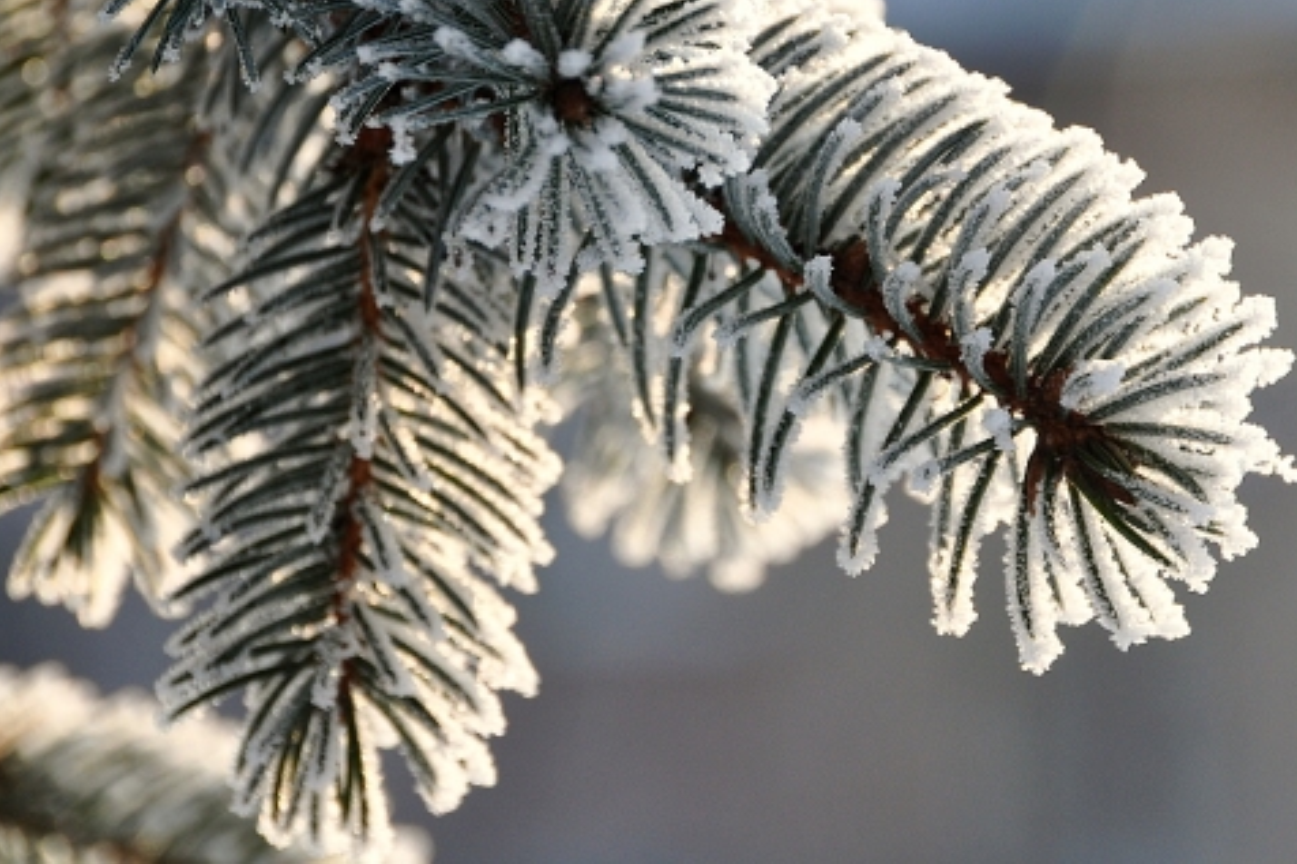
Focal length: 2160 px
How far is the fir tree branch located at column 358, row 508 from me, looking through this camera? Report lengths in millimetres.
261
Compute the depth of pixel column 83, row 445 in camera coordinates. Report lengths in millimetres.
315
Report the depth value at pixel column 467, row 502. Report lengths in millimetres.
262
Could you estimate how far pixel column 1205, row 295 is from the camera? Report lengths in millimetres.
218
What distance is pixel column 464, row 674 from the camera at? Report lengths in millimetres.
256
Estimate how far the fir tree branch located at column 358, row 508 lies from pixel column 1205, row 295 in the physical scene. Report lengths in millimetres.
105
